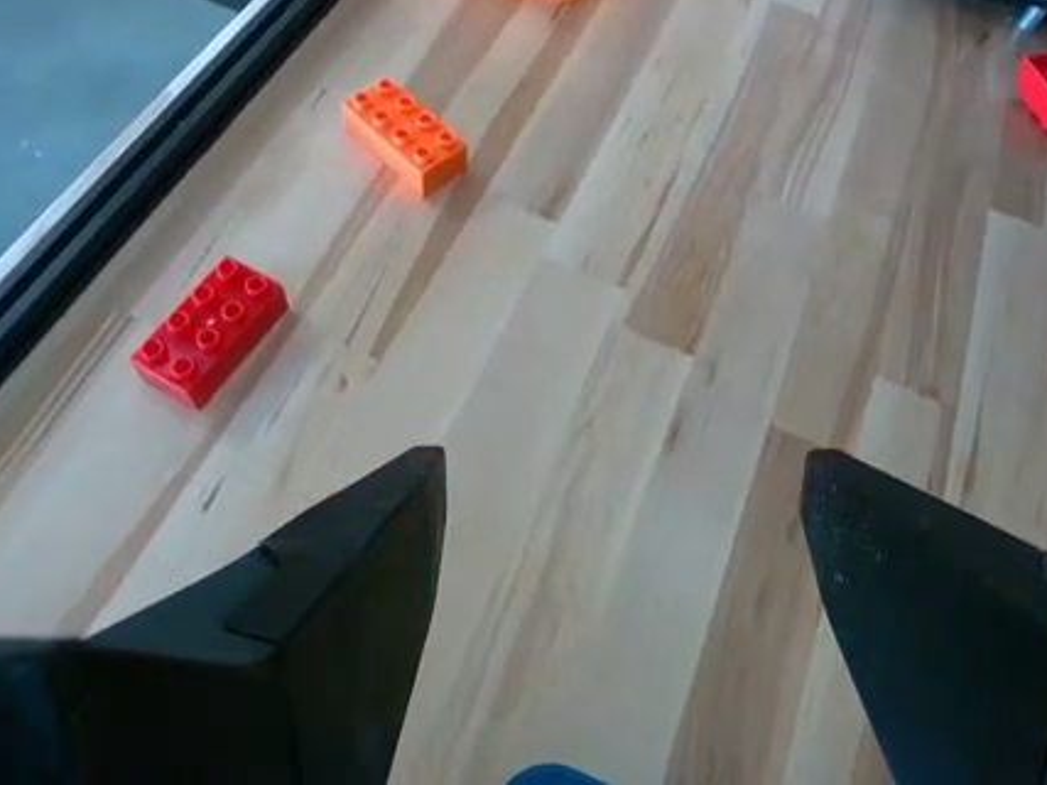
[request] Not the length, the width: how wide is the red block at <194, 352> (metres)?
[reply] Around 0.035 m
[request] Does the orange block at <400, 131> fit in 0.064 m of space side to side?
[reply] Yes
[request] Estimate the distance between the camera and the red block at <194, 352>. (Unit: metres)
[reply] Around 0.337 m
